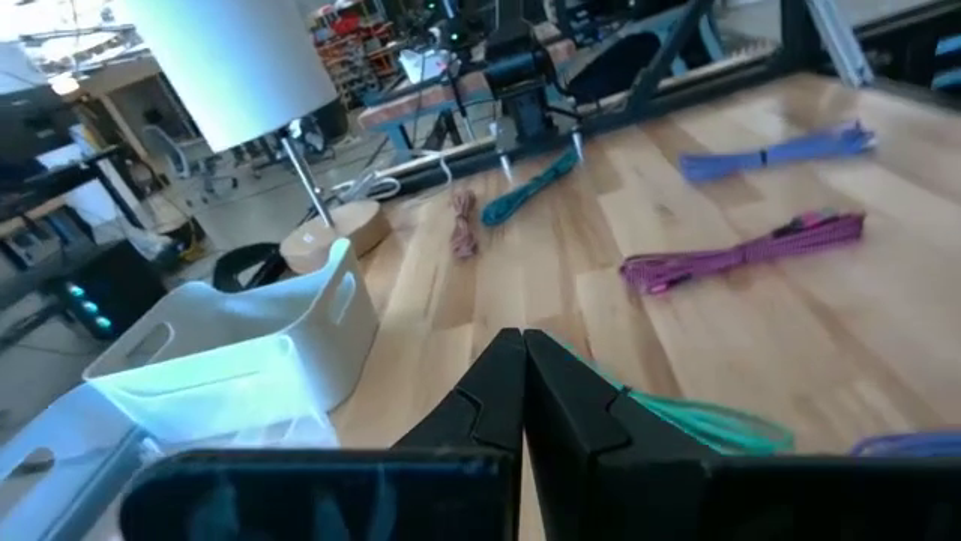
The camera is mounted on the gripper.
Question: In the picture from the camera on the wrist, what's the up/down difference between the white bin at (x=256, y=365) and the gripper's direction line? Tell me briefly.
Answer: Moving 114 millimetres down aligns it.

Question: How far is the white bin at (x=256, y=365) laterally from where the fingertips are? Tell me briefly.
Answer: Maybe 165 millimetres left.

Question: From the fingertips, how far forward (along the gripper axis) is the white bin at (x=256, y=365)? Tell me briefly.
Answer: Close to 190 millimetres.

